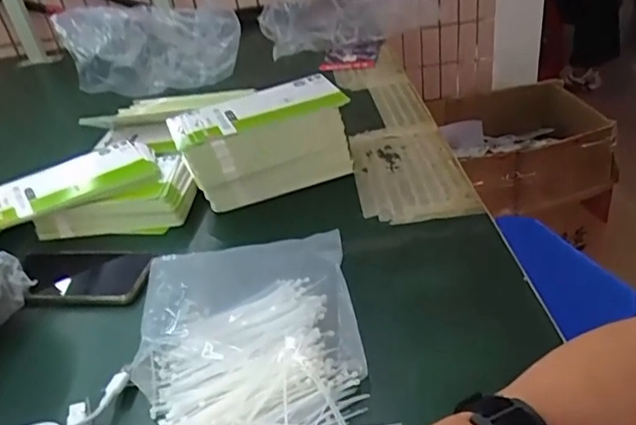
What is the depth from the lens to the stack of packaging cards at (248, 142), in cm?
66.0
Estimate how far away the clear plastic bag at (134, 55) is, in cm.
96.9
